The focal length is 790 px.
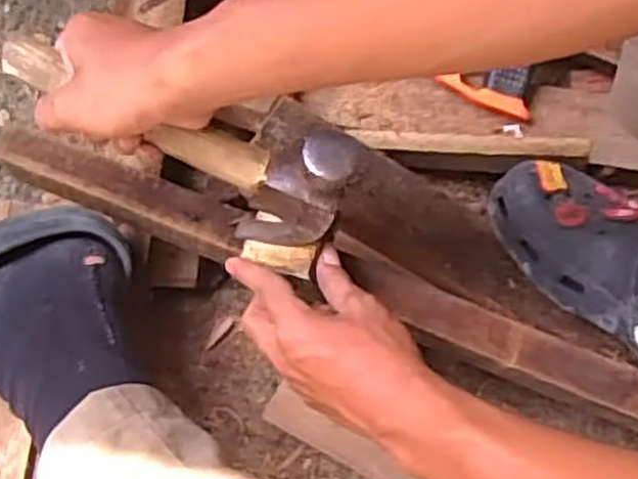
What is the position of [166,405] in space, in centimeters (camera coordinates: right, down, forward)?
(-9.0, 9.8, 45.3)

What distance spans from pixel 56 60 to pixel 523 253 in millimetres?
354

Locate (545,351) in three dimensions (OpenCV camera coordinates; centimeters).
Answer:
(15.2, 7.7, 55.0)

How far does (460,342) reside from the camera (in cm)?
55.1

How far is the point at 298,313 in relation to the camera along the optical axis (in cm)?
46.4

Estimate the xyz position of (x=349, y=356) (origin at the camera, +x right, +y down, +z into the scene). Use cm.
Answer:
(1.7, 6.7, 44.9)

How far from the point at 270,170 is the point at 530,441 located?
0.204 metres

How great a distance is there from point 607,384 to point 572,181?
15.6 centimetres

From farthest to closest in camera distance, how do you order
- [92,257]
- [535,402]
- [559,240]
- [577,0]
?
1. [535,402]
2. [559,240]
3. [92,257]
4. [577,0]

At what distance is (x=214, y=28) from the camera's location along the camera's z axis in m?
0.382

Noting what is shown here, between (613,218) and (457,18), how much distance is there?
0.293 metres

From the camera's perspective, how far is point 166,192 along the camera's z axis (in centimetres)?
55.6

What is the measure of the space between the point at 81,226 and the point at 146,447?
0.181m

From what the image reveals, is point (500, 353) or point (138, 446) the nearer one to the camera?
point (138, 446)

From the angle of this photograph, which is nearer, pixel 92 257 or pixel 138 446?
pixel 138 446

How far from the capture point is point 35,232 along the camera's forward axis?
1.682 feet

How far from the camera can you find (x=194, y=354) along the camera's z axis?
0.641m

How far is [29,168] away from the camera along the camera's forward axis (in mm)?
550

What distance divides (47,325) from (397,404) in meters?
0.222

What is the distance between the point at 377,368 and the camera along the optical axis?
1.449 feet

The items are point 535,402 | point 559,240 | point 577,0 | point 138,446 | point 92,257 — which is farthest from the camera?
point 535,402

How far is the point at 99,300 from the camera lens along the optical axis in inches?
19.67
